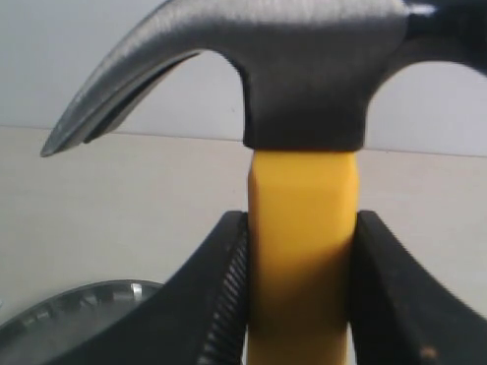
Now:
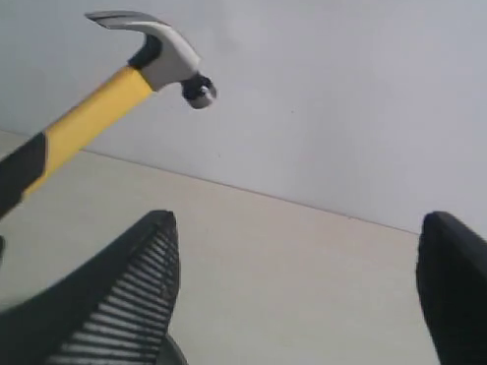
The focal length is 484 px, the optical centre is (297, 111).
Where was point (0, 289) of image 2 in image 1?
[25, 290]
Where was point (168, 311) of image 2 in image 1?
on the gripper
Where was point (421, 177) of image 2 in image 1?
[459, 95]
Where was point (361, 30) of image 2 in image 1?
out of view
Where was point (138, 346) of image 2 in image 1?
on the gripper
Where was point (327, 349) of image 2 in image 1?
hidden
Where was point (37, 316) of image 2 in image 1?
on the gripper
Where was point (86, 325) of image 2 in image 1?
on the gripper
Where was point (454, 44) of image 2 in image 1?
out of view
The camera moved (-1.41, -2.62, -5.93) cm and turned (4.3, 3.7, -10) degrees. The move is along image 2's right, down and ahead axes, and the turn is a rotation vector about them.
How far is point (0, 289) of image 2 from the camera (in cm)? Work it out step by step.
Match in image 1: (25, 290)
Lens distortion: small
Without the rotation = (25, 290) rotated by (-4.3, -3.7, 10) degrees = (-59, 284)
Shift in x = -59 − 0 = -59 px
Pixels from centre = -59 − 297 = -356 px
Depth = (focal length × move right − pixels from centre × move ahead) ÷ shift = (484 × (-1.41) − (-356) × (-5.93)) ÷ (-59) = (-682.44 − 2111.08) ÷ (-59) = -2793.52 ÷ (-59) = 47.3 cm
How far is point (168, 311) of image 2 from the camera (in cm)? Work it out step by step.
Match in image 1: it moves with the camera, so can't triangulate
Estimated depth ≈ 10.2 cm
